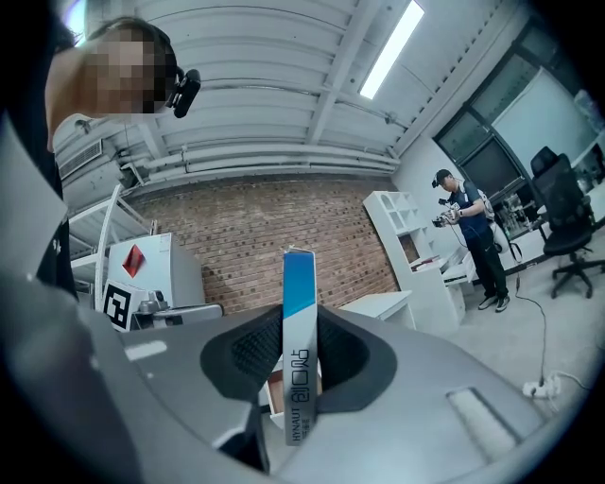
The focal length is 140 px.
Q1. 3 m: is the spot at pixel <358, 216> farther than that from the camera?
A1. Nope.

Q2. Is the gap between the camera and the spot at pixel <387, 217> smaller than 0.8 m?
A2. Nope.

Q3. How far is the spot at pixel <372, 222> from where the picture was taken?
A3. 1.99 m.

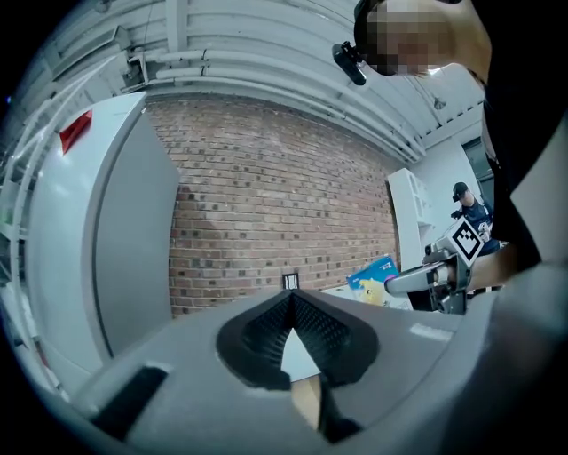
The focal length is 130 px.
Q4. 2 m: is the spot at pixel <366, 198> farther than that from the camera?
A4. Nope.

Q5. Is the gap between the camera and the spot at pixel <361, 171> smaller than 2 m?
A5. Yep.

Q6. How far is the spot at pixel <217, 117> from where the picture was taken?
A6. 0.89 m.

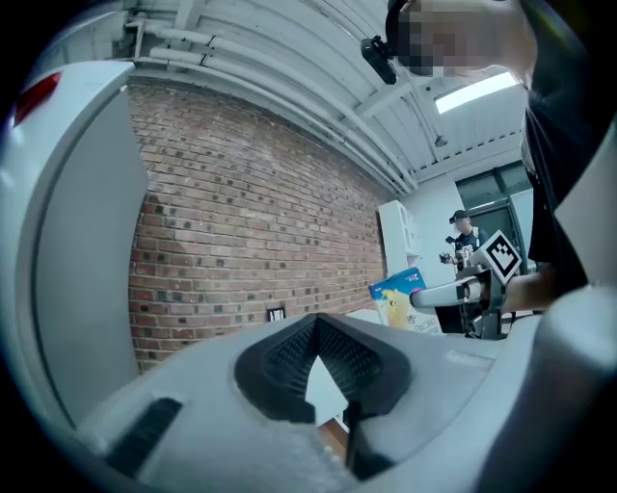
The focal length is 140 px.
Q7. 1.7 m: is the spot at pixel <203, 161> farther than that from the camera?
A7. Nope.

Q8. Is the gap between the camera and the spot at pixel <413, 188> smaller than 2 m?
A8. Nope.

Q9. How far is the spot at pixel <187, 221> from where the picture was taken?
A9. 0.60 m.

